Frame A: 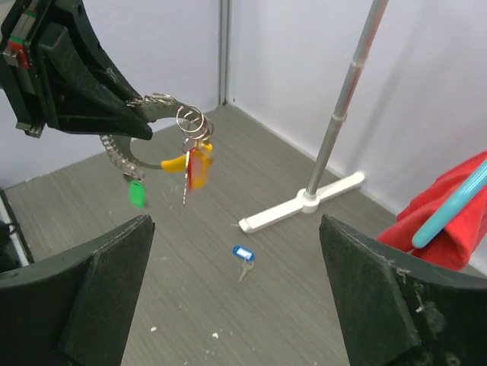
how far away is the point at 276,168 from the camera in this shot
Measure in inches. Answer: 32.4 in
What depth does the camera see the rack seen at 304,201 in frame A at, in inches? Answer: 27.6 in
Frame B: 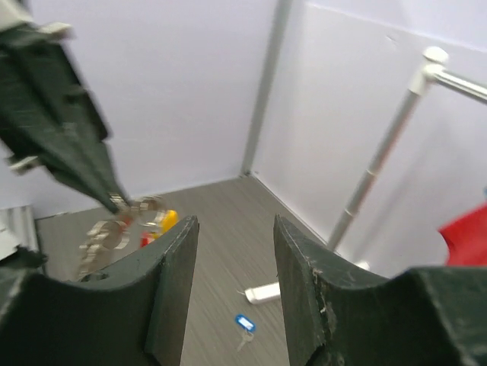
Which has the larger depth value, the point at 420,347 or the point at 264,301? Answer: the point at 264,301
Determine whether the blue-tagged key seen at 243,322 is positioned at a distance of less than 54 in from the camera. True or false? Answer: true
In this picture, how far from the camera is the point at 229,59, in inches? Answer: 35.1 in
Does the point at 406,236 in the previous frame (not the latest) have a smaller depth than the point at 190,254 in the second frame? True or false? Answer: false
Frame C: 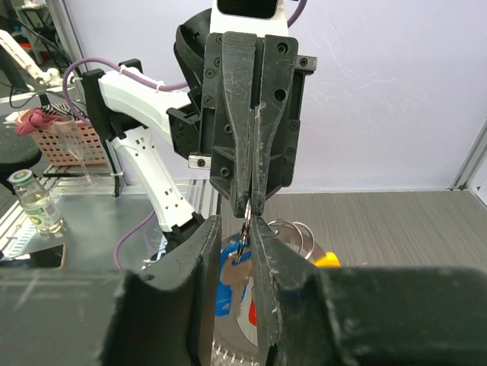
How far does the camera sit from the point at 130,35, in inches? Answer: 25.6 in
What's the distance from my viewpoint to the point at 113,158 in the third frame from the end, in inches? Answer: 12.1 in
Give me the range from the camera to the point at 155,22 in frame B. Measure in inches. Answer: 28.7 in
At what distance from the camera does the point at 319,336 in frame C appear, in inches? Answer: 1.6 in
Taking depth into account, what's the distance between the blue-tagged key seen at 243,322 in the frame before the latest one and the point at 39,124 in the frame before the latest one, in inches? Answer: 22.8 in
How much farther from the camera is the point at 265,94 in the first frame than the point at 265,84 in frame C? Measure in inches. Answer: 29.5 in
